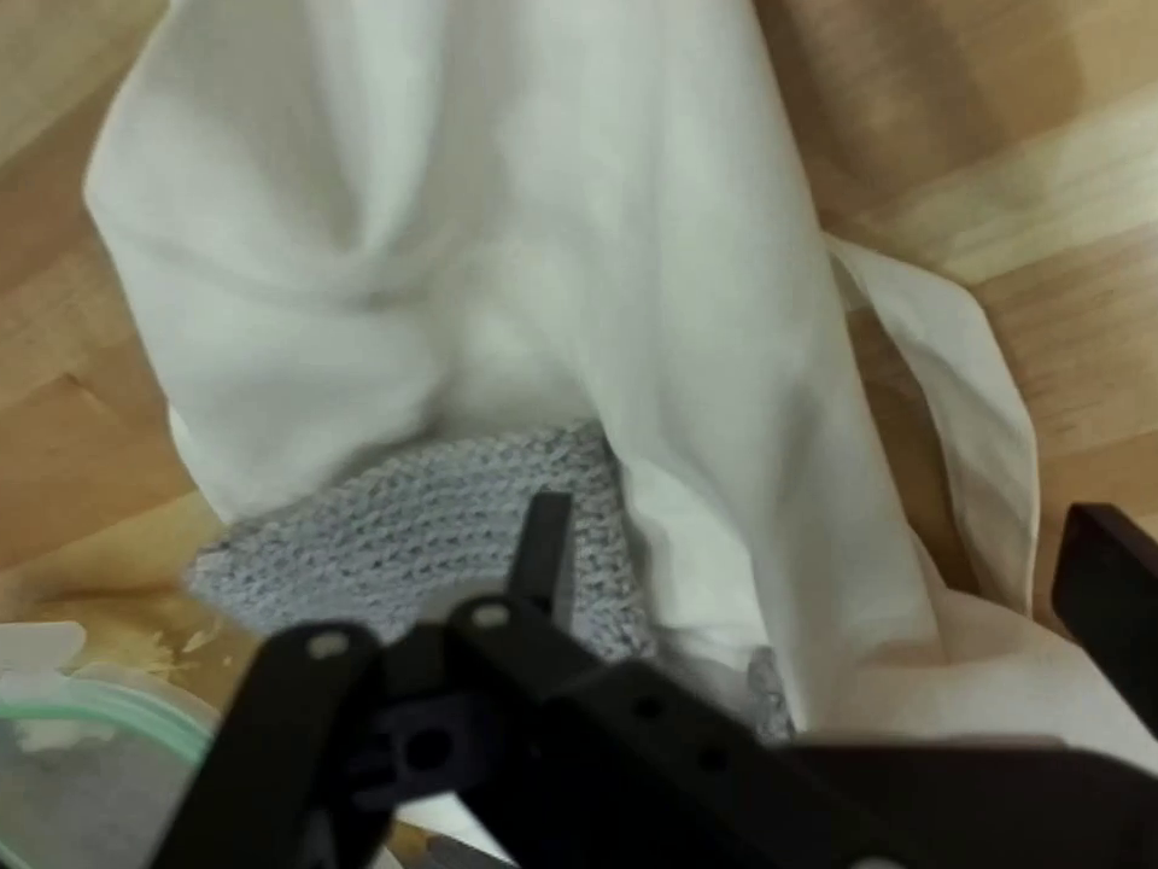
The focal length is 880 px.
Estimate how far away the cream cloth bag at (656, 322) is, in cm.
19.7
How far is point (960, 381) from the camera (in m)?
0.215
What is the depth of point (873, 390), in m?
0.225
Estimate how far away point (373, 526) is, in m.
0.235
